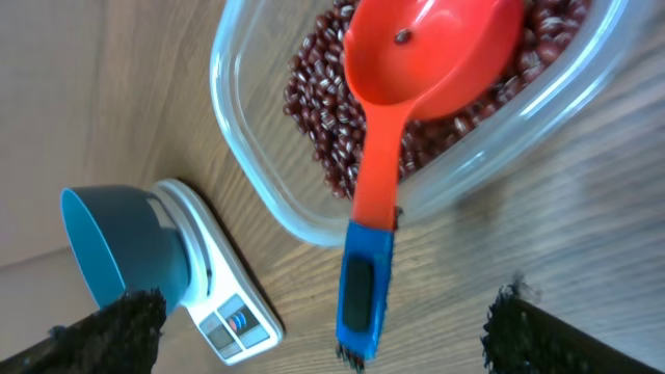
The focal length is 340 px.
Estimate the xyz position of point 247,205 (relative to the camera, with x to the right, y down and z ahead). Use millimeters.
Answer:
(-76, 18, 312)

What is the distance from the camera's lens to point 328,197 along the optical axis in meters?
0.24

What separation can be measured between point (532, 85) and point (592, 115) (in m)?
0.07

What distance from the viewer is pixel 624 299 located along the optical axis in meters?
0.14

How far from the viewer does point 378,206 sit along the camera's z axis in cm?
11.5

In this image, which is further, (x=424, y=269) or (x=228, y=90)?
(x=424, y=269)

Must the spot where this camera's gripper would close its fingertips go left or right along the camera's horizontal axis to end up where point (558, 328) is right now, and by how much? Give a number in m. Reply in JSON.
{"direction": "right", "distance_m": 0.049}

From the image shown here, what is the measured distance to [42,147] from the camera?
0.55m

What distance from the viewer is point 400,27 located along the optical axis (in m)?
0.14

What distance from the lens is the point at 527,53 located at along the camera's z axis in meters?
0.11

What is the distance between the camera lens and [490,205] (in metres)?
0.17

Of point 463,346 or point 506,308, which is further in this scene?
point 463,346

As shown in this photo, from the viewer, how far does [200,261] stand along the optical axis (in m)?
0.33

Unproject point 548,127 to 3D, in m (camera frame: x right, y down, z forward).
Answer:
(0.061, -0.016, 0.094)

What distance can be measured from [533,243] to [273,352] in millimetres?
293

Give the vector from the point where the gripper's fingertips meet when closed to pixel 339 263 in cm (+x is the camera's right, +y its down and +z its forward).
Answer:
(0.7, 2.4, 16.0)

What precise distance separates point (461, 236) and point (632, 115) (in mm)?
90

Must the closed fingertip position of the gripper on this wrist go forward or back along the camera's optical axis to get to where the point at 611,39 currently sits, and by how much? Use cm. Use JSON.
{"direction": "back", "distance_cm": 2.0}

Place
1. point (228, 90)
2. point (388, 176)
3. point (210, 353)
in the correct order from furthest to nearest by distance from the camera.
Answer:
point (210, 353) → point (228, 90) → point (388, 176)

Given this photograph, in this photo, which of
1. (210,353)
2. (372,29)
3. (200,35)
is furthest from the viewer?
(210,353)

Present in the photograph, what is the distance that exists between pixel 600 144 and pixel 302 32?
17.2 centimetres

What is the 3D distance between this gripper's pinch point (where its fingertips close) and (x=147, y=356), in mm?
49

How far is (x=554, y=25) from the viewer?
0.11 metres

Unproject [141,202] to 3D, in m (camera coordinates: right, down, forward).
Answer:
(-0.178, 0.016, 0.319)

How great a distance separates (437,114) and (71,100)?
574mm

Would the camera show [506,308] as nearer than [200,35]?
Yes

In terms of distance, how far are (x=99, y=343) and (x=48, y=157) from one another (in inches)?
26.60
